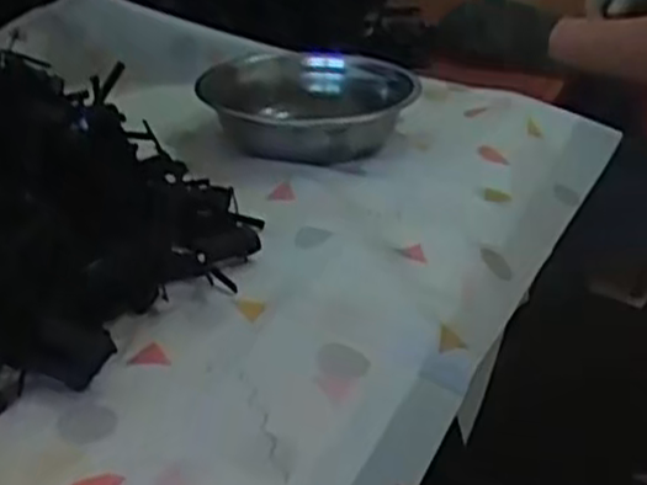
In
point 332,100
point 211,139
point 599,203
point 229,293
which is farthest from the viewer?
point 599,203

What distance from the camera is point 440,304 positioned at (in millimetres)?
583

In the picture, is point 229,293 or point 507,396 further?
point 507,396

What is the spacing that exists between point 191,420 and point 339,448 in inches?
3.25

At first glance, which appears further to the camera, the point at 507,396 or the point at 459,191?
the point at 507,396

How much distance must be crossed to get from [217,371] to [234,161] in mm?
314

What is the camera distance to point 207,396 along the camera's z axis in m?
0.502

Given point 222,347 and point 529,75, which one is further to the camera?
point 529,75

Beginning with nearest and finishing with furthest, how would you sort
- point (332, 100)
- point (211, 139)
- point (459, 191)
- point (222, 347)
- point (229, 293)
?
point (222, 347), point (229, 293), point (459, 191), point (211, 139), point (332, 100)

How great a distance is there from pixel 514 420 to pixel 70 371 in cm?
70.0

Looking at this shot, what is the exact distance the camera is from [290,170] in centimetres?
78.1

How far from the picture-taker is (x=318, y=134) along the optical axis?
0.756 m

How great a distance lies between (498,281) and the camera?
0.649 m

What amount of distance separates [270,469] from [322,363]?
88mm

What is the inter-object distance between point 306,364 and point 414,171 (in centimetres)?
30.5

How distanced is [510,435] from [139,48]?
0.653 metres

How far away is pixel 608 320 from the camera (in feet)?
3.189

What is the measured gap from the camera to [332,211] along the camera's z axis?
696 millimetres

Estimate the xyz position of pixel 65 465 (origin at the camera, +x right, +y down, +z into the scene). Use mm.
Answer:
(-130, 113, 448)

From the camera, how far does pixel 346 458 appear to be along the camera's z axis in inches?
18.26

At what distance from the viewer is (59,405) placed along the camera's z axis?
49.4 cm

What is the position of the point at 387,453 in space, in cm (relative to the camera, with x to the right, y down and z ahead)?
(3.4, 11.4, 47.5)

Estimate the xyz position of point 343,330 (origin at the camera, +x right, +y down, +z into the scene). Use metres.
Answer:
(0.012, 0.055, 0.549)
